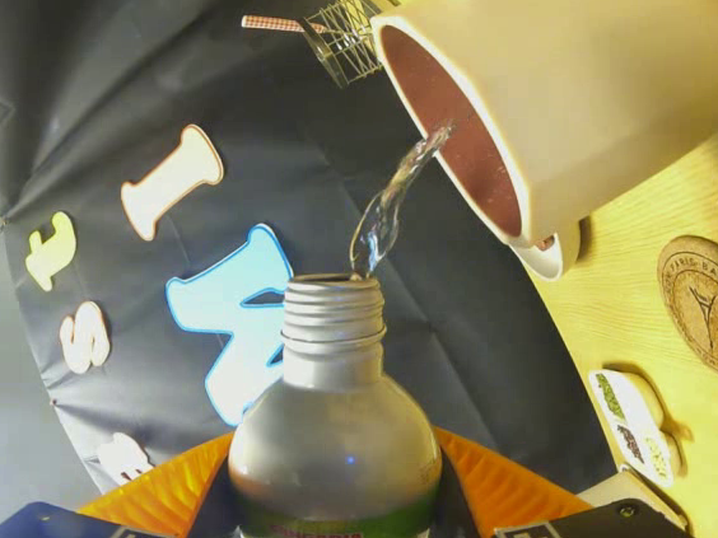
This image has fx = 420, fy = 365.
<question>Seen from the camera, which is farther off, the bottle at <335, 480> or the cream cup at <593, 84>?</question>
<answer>bottle</answer>
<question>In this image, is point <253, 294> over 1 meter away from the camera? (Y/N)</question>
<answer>N.</answer>
